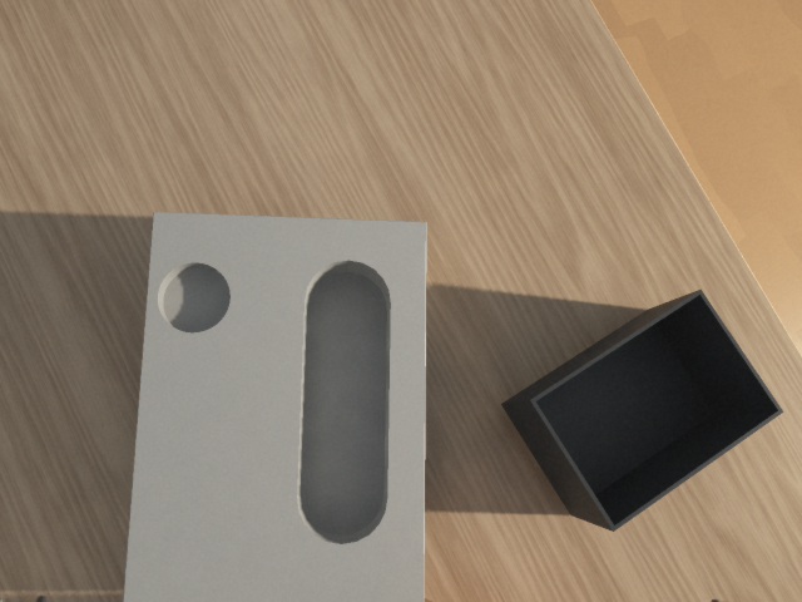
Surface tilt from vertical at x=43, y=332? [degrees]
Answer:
90
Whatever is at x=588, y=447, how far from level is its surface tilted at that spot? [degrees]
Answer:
0
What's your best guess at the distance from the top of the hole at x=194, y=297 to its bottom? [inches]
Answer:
0.4
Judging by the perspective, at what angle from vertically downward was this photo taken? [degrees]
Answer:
11
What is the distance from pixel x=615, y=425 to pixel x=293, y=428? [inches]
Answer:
7.3
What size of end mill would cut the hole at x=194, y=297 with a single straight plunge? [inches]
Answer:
1.4
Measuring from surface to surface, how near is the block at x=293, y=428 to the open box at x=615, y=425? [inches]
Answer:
1.9
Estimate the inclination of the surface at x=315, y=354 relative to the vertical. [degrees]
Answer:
90
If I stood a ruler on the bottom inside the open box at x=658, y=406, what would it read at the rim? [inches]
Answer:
2.4
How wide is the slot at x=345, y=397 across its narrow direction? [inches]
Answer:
1.7
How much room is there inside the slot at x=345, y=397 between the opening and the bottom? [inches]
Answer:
1.1
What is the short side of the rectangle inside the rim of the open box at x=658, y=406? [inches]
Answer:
2.7
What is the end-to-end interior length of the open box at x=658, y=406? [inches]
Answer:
4.0
